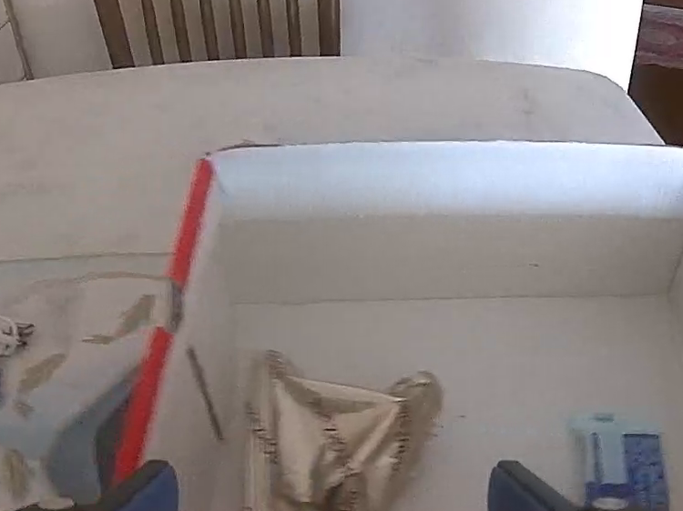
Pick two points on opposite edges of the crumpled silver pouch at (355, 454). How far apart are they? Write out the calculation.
Actual span ≈ 7.6 cm
Edge pixels: (249, 440), (416, 463)
Span in pixels = √((416 − 249)² + (463 − 440)²) = 169 px
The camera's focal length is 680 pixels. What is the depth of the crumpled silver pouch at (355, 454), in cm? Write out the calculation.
Depth = focal length × actual span ÷ span in pixels = 680 × 7.6 ÷ 169 = 30.6 cm
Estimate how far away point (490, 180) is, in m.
0.34
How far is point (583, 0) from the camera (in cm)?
115.1
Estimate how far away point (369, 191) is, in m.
0.35
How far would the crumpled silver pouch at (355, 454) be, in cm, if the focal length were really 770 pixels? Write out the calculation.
Depth = focal length × actual span ÷ span in pixels = 770 × 7.6 ÷ 169 = 34.6 cm
